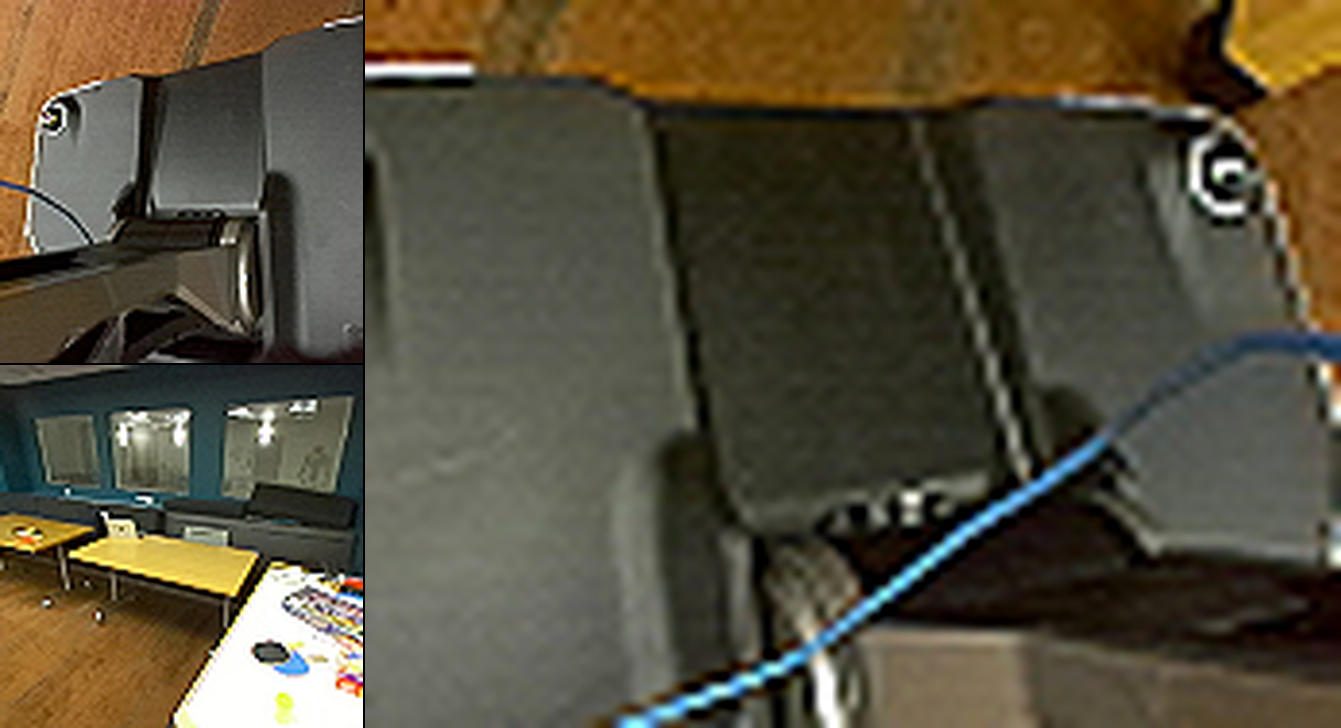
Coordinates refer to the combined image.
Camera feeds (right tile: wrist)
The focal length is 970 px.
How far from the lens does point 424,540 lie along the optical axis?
39.7 cm

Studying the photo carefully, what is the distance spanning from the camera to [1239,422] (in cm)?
58.3

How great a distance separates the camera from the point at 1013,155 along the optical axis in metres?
0.567

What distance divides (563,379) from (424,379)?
5.5 centimetres

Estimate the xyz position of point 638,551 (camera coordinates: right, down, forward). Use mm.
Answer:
(-91, 80, 418)

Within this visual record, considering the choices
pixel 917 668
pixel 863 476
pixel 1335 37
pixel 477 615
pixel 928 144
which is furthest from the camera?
pixel 1335 37

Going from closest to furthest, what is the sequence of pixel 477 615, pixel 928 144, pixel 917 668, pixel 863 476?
pixel 917 668 < pixel 477 615 < pixel 863 476 < pixel 928 144

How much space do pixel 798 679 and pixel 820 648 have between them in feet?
0.083

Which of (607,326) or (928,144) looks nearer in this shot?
(607,326)

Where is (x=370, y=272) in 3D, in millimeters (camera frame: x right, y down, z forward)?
(-201, -38, 414)

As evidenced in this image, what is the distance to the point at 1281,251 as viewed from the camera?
63.7 cm

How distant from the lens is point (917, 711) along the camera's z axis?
1.040 feet

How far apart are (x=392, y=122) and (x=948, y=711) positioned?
1.122ft

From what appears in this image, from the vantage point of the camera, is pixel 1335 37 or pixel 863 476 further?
pixel 1335 37

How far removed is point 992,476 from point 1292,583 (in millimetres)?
228

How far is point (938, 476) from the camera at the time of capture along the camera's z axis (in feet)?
1.695

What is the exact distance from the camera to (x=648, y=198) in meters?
0.466

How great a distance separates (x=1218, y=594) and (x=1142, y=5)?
888 mm

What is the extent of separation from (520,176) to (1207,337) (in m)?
0.401

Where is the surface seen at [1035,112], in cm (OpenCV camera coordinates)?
(11.1, -15.3, 58.6)

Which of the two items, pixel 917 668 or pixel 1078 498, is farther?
pixel 1078 498

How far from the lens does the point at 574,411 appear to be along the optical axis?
42.8 centimetres

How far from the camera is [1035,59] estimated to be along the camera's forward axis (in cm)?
98.1
